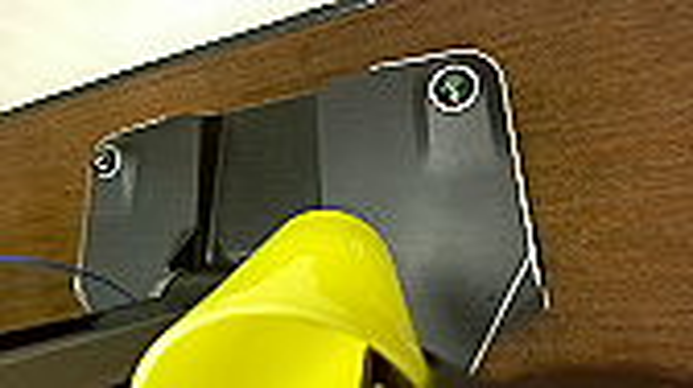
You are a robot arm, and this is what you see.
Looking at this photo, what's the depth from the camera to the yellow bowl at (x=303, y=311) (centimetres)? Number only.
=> 8.2
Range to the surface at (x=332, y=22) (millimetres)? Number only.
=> 701
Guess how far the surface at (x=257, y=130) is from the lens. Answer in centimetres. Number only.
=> 57.9
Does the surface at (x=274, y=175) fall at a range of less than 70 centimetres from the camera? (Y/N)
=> Y
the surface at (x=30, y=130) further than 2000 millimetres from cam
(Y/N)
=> N
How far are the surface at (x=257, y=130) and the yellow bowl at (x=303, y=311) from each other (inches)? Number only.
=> 20.8
